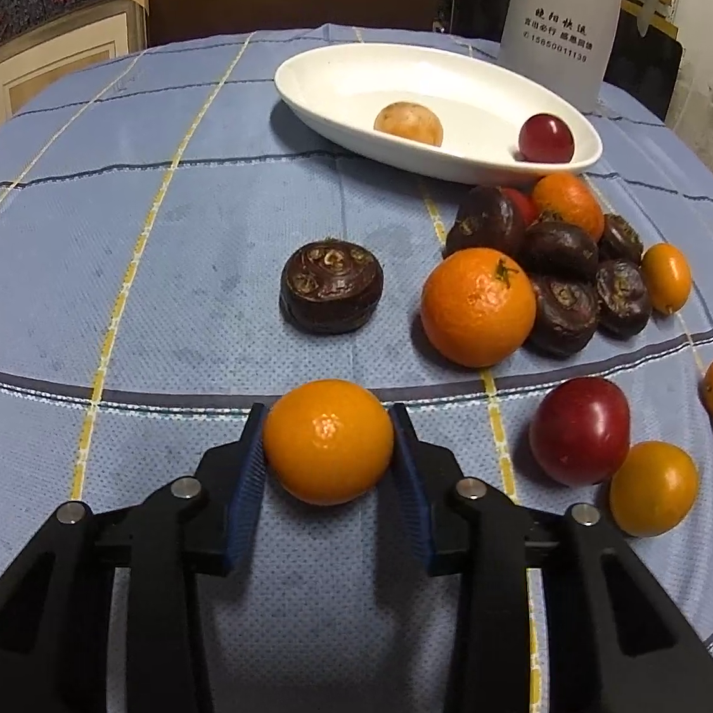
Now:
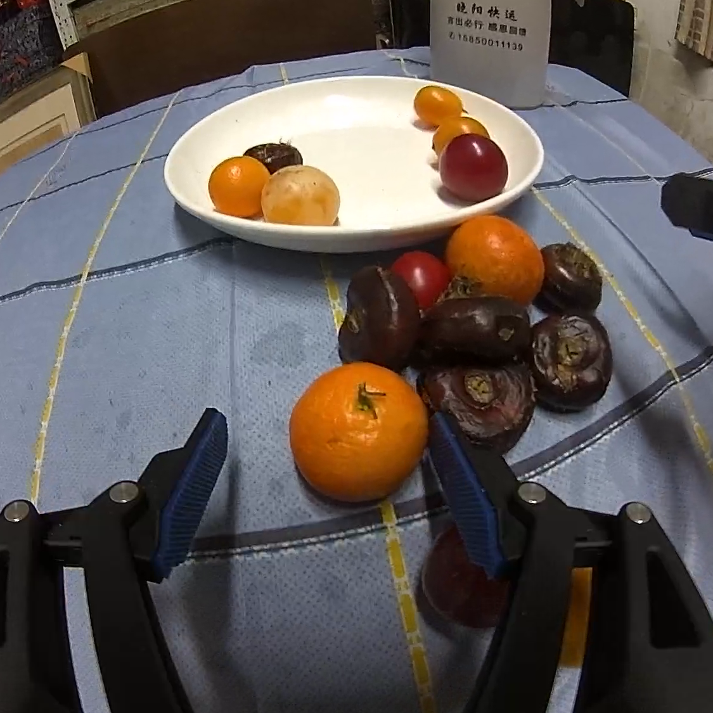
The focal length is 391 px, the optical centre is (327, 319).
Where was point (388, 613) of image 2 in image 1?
[491, 474]
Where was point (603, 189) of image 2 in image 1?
[640, 190]
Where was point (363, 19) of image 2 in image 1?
[425, 4]
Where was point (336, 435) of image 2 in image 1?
[477, 293]
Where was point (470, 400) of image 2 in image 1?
[557, 301]
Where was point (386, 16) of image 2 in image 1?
[446, 6]
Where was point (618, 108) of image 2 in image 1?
[658, 132]
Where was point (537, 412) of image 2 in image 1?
[596, 331]
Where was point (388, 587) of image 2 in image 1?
[491, 450]
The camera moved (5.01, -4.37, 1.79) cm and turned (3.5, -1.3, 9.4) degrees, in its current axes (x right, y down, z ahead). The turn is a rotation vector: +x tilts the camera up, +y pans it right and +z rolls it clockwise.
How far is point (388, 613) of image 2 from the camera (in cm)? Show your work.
Same point in image 1: (491, 474)
Lens distortion: too large to triangulate
Estimated depth ≈ 9.9 cm
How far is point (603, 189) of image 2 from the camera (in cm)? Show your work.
Same point in image 1: (640, 190)
Lens distortion: too large to triangulate
Estimated depth ≈ 23.4 cm
